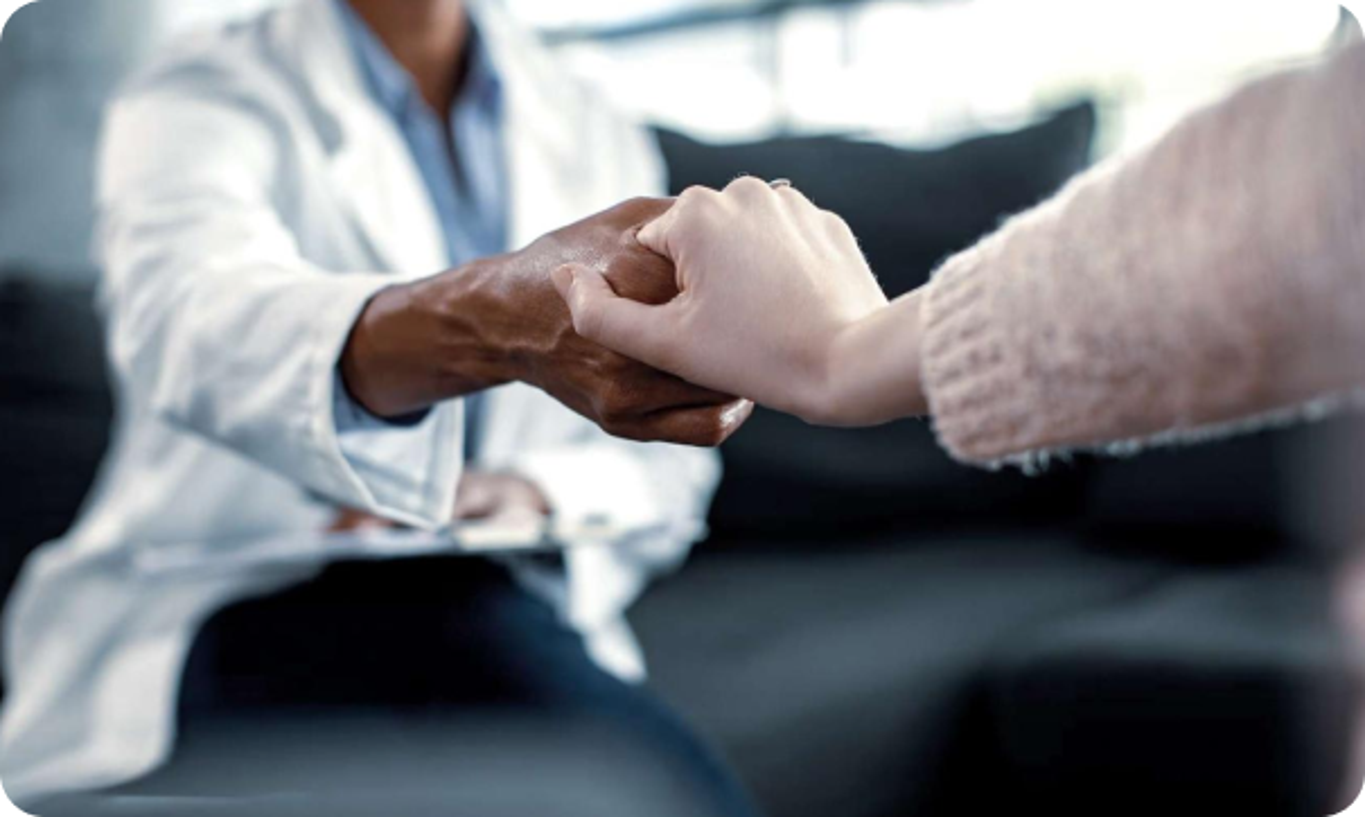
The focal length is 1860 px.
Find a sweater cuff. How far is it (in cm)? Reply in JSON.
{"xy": [973, 364], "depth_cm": 79.1}
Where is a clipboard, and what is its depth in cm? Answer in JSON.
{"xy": [382, 545], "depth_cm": 111.3}
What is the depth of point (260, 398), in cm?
107.2
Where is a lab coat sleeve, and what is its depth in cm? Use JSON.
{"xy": [242, 308], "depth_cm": 106.6}
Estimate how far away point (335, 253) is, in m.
1.102
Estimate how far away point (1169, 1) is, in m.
1.284
